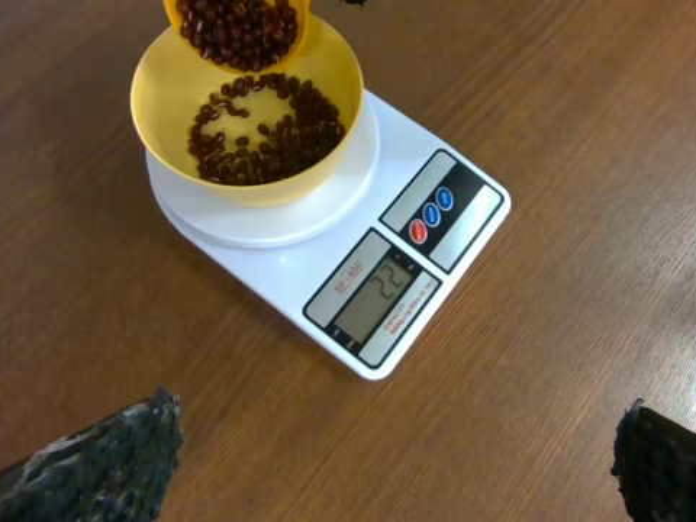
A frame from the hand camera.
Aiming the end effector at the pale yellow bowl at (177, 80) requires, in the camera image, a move up.
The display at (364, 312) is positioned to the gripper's left.
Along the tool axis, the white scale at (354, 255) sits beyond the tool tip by 188 millimetres.
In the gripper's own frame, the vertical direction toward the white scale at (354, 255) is down.
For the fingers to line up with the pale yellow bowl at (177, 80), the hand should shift 130 millimetres to the left.
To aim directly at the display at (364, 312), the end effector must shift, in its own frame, down.
